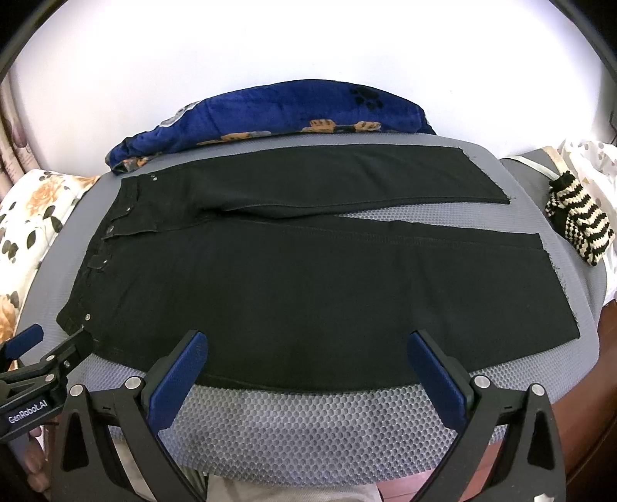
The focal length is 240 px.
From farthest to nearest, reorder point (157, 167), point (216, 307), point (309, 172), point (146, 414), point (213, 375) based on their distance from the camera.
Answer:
point (157, 167) > point (309, 172) > point (216, 307) > point (213, 375) > point (146, 414)

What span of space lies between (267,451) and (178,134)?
0.585m

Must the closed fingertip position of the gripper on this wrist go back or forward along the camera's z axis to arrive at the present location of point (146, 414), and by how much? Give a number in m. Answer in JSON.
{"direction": "back", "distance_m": 0.077}

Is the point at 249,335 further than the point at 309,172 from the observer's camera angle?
No

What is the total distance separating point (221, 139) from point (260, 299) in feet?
1.331

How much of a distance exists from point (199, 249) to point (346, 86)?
439 millimetres

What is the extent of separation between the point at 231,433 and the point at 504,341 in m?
0.285

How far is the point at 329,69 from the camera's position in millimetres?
419

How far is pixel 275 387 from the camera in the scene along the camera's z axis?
0.183 m

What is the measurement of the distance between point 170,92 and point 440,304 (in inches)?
28.43

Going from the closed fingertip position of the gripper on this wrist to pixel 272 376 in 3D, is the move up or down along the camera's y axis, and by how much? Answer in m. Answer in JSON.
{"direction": "down", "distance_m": 0.063}

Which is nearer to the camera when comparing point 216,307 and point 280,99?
point 216,307

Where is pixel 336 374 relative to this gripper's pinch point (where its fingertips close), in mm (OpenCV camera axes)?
(23, 60, 58)

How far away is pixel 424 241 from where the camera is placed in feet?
0.883

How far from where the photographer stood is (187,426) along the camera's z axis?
15.8 centimetres

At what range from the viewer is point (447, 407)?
6.5 cm

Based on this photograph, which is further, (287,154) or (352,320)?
(287,154)

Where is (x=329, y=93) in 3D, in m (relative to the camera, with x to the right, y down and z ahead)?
(0.046, -0.349, 0.403)

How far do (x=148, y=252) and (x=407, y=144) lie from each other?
51.9 cm

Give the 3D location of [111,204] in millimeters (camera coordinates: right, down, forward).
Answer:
(-445, -131, 391)

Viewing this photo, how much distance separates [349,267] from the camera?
0.252 metres

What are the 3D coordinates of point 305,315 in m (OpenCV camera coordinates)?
(-0.003, 0.051, 0.223)

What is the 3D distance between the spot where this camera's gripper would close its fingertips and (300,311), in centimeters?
9.7

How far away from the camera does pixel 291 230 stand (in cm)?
28.9

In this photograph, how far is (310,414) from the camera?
6.64 inches

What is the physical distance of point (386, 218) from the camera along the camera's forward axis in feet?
0.990

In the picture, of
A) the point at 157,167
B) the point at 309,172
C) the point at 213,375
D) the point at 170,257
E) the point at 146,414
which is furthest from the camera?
the point at 157,167
